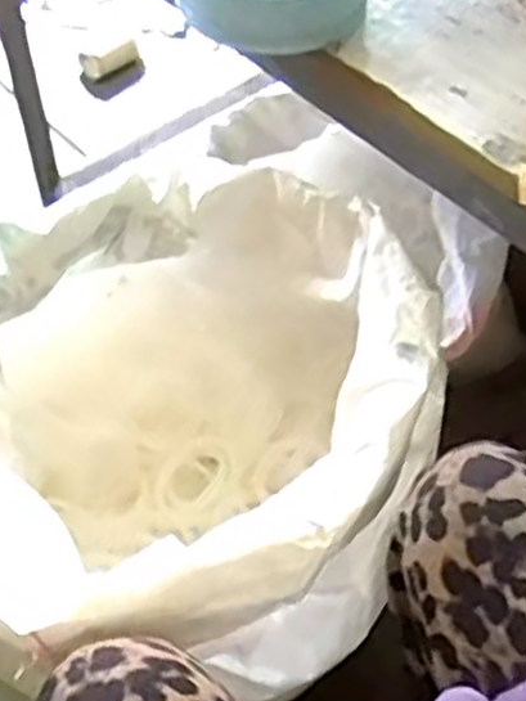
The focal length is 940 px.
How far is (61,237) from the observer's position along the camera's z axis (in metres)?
0.659

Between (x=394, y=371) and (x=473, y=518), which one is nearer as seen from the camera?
(x=473, y=518)

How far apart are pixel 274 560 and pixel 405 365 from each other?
0.167 metres

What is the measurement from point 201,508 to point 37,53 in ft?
3.966

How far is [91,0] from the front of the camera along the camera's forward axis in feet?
5.690

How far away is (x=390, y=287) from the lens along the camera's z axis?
0.668m

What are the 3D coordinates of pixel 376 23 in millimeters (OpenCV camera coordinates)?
(86, -248, 734)

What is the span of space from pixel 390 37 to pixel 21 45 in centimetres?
60.2

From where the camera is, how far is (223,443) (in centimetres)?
72.3

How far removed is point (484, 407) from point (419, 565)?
62.0 cm

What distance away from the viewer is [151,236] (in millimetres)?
694

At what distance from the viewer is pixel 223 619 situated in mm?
522

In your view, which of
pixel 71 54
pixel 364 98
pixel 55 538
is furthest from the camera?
pixel 71 54

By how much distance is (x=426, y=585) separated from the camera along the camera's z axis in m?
0.521

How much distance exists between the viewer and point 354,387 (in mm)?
652

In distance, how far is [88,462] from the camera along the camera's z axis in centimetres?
71.9

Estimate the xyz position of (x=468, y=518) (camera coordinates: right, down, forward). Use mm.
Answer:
(112, 92, 511)

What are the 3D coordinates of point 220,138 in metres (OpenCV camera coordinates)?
(-0.048, -0.239, 1.076)

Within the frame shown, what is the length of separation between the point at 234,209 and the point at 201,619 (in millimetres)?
327

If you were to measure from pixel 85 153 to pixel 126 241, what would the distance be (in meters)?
0.922

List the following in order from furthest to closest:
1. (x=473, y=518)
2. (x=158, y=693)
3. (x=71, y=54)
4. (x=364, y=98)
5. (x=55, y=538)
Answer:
1. (x=71, y=54)
2. (x=364, y=98)
3. (x=55, y=538)
4. (x=473, y=518)
5. (x=158, y=693)

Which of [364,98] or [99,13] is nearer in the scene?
[364,98]

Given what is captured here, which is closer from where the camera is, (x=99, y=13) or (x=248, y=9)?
(x=248, y=9)
